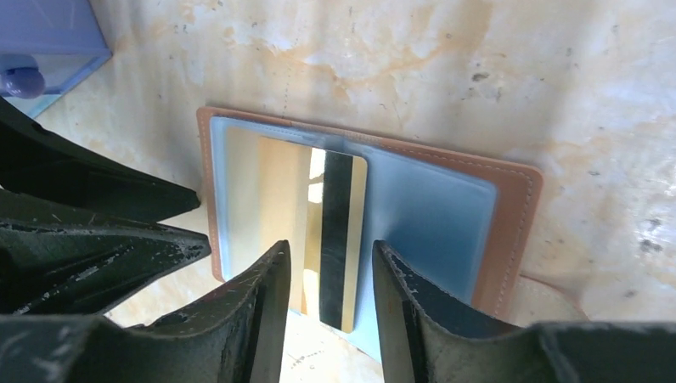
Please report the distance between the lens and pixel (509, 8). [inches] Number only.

4.4

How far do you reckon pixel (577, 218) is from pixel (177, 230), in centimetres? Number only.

16.5

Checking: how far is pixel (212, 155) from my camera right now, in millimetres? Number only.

197

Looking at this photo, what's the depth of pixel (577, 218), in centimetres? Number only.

11.8

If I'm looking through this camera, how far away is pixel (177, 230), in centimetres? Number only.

17.5

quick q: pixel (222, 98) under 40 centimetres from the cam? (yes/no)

yes

